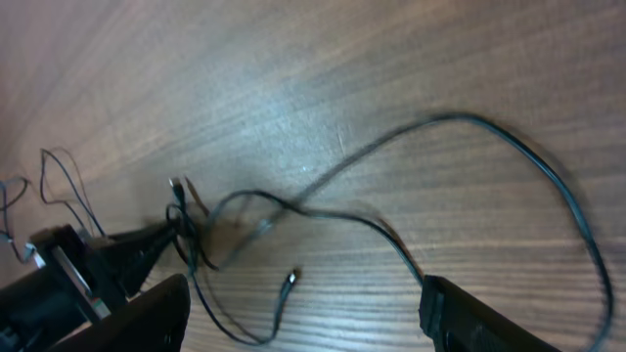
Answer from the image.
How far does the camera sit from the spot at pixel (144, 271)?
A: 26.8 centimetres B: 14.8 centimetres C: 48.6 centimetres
A
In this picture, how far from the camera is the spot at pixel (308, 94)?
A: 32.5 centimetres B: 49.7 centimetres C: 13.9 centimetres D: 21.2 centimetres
D
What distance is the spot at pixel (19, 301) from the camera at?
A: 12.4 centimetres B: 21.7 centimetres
B
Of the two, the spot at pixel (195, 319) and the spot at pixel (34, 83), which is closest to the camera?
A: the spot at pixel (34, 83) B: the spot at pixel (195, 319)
B
